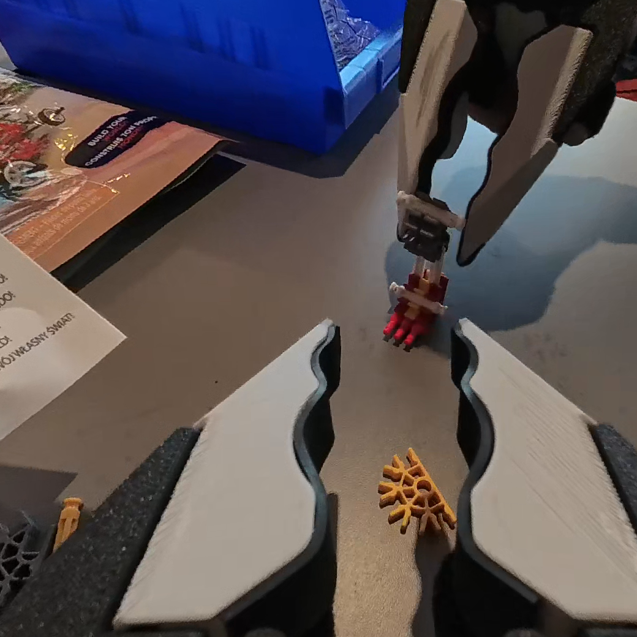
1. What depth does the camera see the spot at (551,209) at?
33.4 cm
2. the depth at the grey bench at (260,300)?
28.2 cm
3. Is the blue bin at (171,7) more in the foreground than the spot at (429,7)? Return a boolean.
False
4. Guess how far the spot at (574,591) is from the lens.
5.6 cm
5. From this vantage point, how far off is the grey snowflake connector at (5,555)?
19.2 cm
